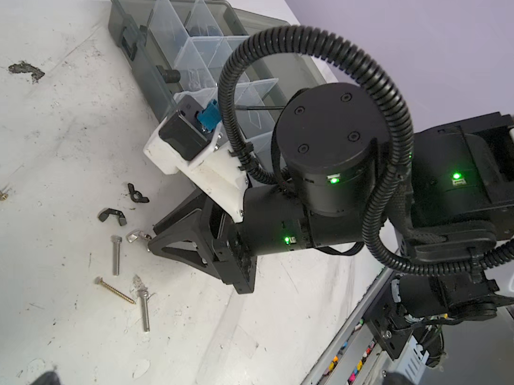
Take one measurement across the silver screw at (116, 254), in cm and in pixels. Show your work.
True size ≈ 3.6 cm
Opposite edges: (116, 236), (116, 275)
Size in pixels = 275 − 236 = 39 px
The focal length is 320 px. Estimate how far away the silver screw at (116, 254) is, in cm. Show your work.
Distance = focal length × true size / size in pixels = 320 × 3.6 / 39 = 29.5 cm
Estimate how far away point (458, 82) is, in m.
0.608
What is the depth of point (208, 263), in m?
0.277
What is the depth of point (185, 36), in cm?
40.2
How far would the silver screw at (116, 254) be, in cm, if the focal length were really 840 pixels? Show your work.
Distance = focal length × true size / size in pixels = 840 × 3.6 / 39 = 77.5 cm
